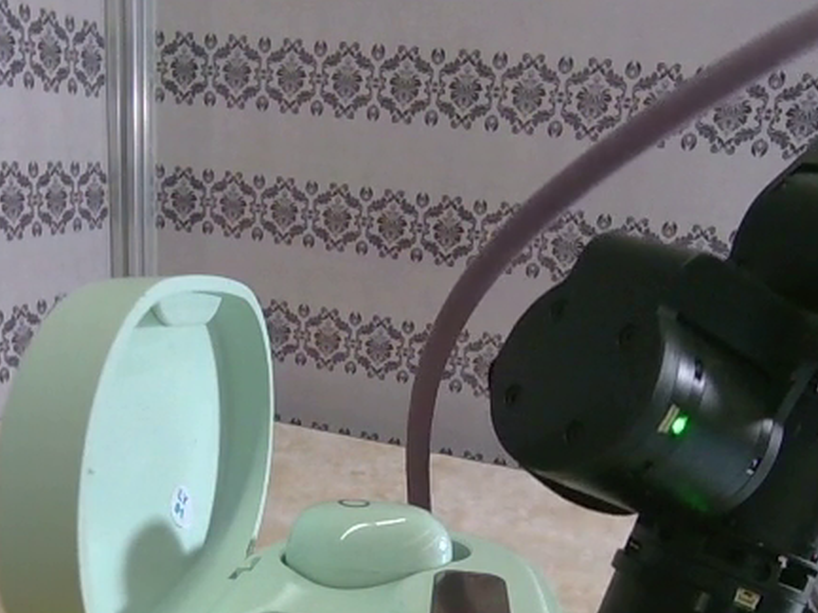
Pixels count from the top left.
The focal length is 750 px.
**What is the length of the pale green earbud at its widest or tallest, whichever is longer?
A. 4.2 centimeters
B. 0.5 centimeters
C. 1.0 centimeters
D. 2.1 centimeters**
D.

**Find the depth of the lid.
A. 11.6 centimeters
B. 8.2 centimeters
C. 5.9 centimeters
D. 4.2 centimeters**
B.

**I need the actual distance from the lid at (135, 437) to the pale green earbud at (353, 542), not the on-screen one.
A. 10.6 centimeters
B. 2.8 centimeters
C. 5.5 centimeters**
B.

